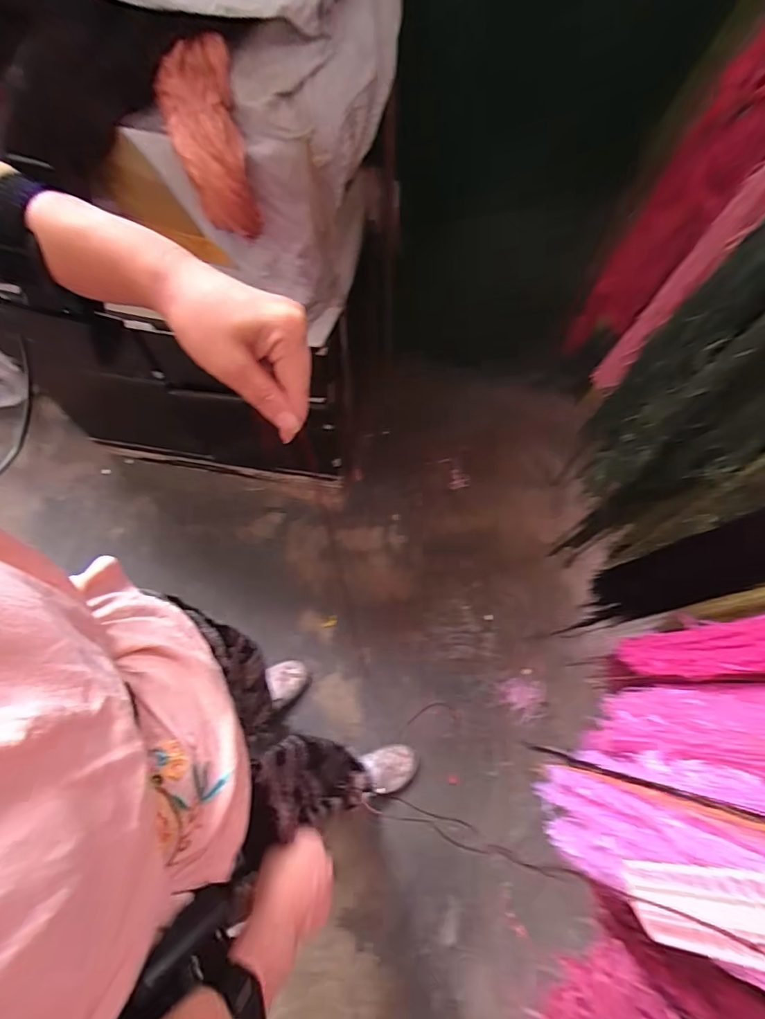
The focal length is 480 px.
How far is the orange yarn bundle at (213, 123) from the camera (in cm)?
55.6
